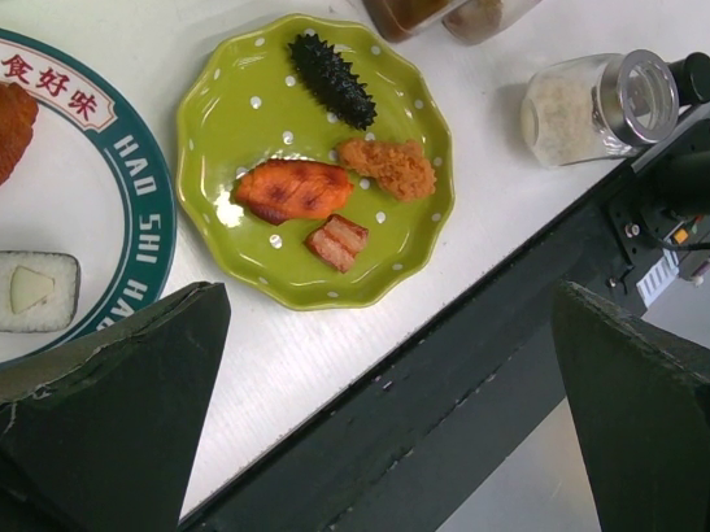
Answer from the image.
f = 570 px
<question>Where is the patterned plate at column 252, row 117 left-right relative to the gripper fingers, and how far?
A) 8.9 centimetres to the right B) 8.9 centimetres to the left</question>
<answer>B)</answer>
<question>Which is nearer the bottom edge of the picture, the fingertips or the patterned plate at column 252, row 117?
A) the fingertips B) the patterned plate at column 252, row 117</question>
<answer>A)</answer>
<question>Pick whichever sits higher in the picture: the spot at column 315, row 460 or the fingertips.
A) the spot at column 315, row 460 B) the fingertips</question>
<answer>B)</answer>
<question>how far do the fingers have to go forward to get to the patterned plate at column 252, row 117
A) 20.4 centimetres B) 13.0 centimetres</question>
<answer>A)</answer>
